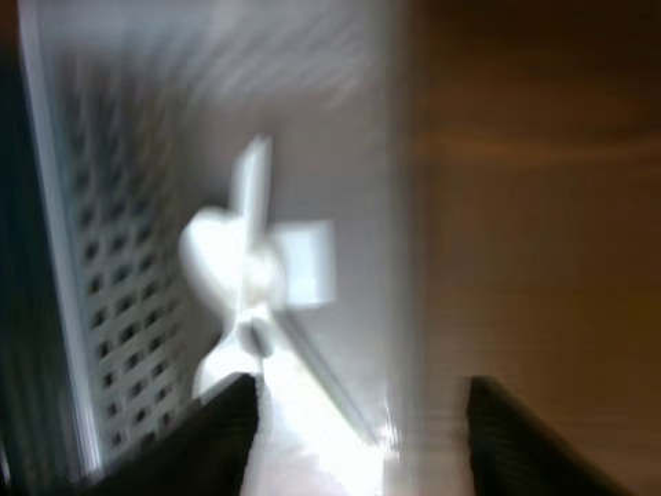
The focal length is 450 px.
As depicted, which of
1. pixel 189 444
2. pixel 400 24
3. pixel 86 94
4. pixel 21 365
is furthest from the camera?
pixel 21 365

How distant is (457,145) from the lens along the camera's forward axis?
23.0cm

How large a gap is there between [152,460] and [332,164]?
192 millimetres

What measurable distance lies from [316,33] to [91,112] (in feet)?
0.414

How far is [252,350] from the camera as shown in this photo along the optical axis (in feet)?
0.824

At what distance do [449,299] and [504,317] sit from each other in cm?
3.3

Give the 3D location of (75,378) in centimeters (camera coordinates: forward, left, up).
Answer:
(27.5, 15.1, -7.7)

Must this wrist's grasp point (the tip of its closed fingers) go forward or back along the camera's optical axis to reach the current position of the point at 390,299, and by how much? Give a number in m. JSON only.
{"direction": "forward", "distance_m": 0.154}

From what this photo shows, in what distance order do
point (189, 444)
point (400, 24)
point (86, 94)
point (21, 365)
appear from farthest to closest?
point (21, 365)
point (86, 94)
point (400, 24)
point (189, 444)

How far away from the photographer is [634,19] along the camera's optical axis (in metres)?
0.210

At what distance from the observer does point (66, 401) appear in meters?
0.277

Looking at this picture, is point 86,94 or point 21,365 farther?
point 21,365

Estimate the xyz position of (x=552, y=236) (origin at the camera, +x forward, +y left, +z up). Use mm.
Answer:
(234, -121, 6)

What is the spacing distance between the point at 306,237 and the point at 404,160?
0.219ft

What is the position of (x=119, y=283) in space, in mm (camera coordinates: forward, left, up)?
(201, 92, -15)

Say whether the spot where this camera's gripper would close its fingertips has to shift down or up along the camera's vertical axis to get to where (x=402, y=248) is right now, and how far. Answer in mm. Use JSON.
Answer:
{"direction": "up", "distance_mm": 34}

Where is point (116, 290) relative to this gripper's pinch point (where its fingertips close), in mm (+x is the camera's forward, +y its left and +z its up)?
(106, 99, 16)

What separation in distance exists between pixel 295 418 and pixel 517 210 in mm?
173

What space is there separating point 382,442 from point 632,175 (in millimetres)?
205

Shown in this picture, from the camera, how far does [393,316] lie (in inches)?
9.88

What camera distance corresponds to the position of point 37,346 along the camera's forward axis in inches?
10.64

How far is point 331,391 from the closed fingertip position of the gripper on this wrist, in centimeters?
17.4

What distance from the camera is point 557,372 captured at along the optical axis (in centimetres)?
24.8

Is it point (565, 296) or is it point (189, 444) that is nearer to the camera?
point (189, 444)

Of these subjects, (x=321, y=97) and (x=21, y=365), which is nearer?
(x=321, y=97)

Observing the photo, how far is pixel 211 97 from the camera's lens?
234mm

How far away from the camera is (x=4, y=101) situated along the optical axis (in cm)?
24.7
